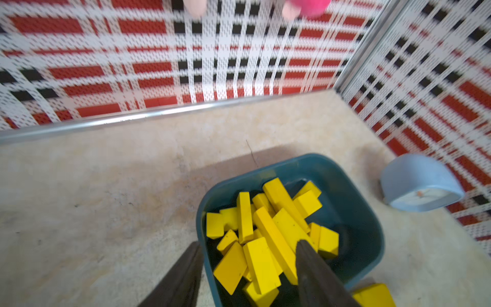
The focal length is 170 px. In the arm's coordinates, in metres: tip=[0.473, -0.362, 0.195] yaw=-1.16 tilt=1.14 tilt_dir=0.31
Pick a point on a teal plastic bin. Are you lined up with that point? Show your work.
Teal plastic bin: at (345, 214)
Spot straight below the gripper: (225, 272)
Gap right in the image ≈ 0.204 m
Gap up in the image ≈ 0.083 m
Image right, in the arm's axes = (cos(yaw), sin(yaw)) = (cos(-1.16), sin(-1.16)) = (0.399, -0.917)
Image up, in the arm's axes = (-sin(yaw), cos(yaw)) = (0.917, 0.399)
Move = gap right * image right + gap up * image up = 0.204 * (0.399, -0.917) + 0.083 * (0.917, 0.399) = (0.158, -0.154) m
Target = tip + move = (0.473, -0.362) + (0.158, -0.154) = (0.631, -0.516) m
Distance to move = sqrt(0.158^2 + (-0.154)^2) = 0.221 m
Lined up (within 0.02 m)? 0.221 >= 0.02, so no
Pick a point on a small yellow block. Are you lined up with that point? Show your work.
Small yellow block: at (229, 271)
Spot straight below the gripper: (225, 272)
Gap right in the image ≈ 0.005 m
Gap up in the image ≈ 0.001 m
Image right, in the arm's axes = (cos(yaw), sin(yaw)) = (cos(-1.16), sin(-1.16)) = (0.399, -0.917)
Image up, in the arm's axes = (-sin(yaw), cos(yaw)) = (0.917, 0.399)
Move = gap right * image right + gap up * image up = 0.005 * (0.399, -0.917) + 0.001 * (0.917, 0.399) = (0.003, -0.004) m
Target = tip + move = (0.473, -0.362) + (0.003, -0.004) = (0.476, -0.366) m
Distance to move = sqrt(0.003^2 + (-0.004)^2) = 0.005 m
Lined up (within 0.02 m)? 0.005 < 0.02, so yes
